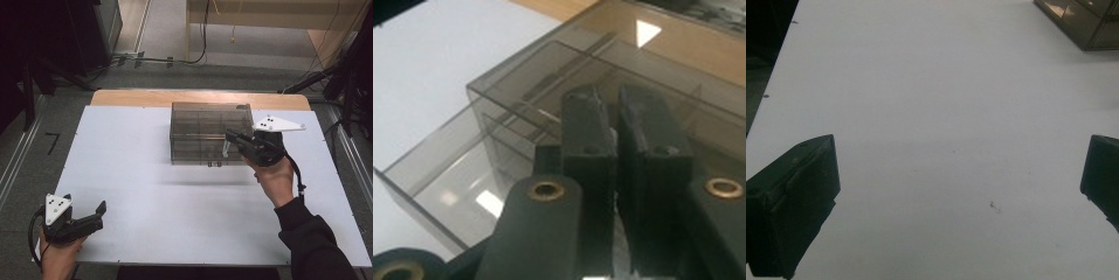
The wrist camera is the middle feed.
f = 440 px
What's the distance from my viewpoint to the spot at (731, 49)? Roughly is fine. Reply in plain English.

It's about 0.27 metres away.

The spot at (562, 193) from the spot at (731, 49), distance? Roughly is fine. Reply in plain English.

Around 0.23 metres.

Along the viewing direction, how far away is the spot at (404, 124)? Roughly is fine. Reply in plain English.

Close to 0.40 metres.

Quick one: depth of the spot at (718, 234)? Roughly is fine. Reply in plain English.

About 0.06 metres from the camera.

Estimate the distance between the camera and the spot at (522, 271). Roughly is fine. Reply in plain English.

The camera is 0.06 metres from the spot at (522, 271).

